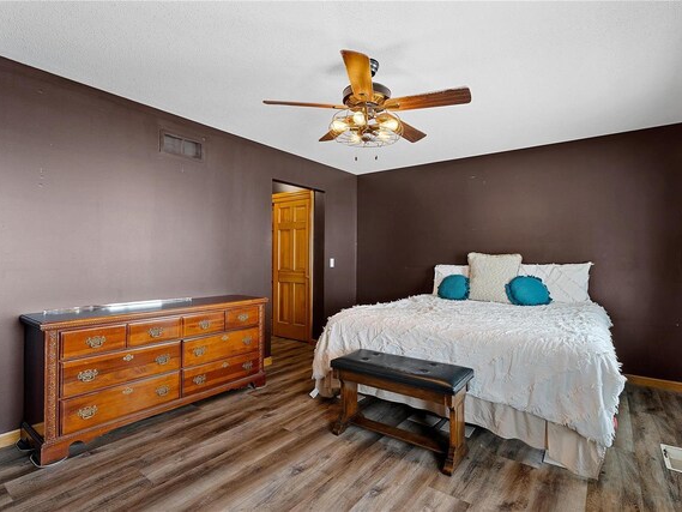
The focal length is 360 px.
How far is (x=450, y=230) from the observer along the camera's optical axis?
466 centimetres

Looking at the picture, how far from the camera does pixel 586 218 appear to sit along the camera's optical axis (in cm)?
372

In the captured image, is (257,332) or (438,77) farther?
(257,332)

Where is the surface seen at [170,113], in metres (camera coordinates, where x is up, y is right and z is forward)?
(1.25, -1.48, 3.24)

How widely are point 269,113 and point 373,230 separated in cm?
259

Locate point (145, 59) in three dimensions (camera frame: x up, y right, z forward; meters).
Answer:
(1.26, -1.25, 2.39)

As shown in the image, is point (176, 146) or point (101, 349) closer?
point (101, 349)

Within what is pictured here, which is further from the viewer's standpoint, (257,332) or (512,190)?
(512,190)

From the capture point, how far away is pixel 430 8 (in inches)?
71.3

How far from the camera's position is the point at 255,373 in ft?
10.9

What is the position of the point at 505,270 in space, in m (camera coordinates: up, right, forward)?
(-0.15, 1.76, 3.80)

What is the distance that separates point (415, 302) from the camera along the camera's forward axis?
12.0ft

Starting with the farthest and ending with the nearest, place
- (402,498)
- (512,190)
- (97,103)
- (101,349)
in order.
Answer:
(512,190) > (97,103) > (101,349) > (402,498)

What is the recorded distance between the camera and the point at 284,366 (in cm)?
401

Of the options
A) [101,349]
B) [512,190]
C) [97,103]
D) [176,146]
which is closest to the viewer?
[101,349]

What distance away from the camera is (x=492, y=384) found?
7.30ft

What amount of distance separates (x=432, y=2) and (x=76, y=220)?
2725mm

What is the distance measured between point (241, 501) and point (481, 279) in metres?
3.02

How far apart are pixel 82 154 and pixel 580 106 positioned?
3927 millimetres

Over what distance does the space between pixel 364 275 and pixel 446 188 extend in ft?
5.66

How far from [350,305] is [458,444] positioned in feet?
11.2

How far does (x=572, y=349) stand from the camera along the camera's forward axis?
1.99 meters

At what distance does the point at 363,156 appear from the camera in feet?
14.9
